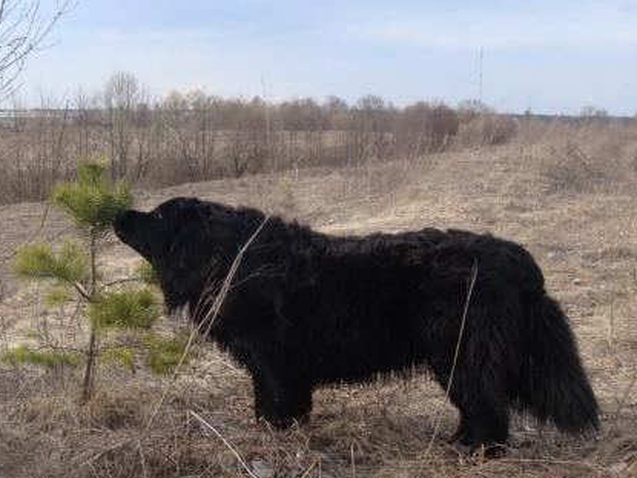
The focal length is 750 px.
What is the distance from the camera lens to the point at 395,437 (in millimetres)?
4767

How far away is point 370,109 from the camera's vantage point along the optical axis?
3411cm

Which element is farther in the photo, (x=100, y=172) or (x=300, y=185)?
(x=300, y=185)

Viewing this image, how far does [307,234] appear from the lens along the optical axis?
4813mm

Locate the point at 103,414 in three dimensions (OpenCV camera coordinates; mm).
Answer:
(-1355, 1103, 4628)

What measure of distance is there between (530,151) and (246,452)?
2116cm

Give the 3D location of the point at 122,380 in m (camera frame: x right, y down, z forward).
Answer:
(-1.42, 1.02, 5.33)

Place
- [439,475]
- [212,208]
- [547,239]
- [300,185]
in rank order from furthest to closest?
[300,185]
[547,239]
[212,208]
[439,475]

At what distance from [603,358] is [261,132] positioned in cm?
2342

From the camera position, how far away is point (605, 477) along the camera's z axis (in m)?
4.17

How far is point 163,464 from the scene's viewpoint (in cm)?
379

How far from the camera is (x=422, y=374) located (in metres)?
4.73

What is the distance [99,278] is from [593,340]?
4.64 metres

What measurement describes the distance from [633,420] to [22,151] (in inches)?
806

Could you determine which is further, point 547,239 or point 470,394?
point 547,239

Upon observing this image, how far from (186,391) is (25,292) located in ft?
24.0

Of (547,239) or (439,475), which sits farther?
(547,239)

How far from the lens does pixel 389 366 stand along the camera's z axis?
464cm

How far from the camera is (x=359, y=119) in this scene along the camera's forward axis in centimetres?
3279

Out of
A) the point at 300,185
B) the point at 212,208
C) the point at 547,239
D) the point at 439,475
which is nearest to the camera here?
the point at 439,475

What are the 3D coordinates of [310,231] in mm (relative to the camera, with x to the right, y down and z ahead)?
(-51, -49, 4885)

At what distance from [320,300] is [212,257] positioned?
76cm

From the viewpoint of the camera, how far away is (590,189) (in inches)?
740
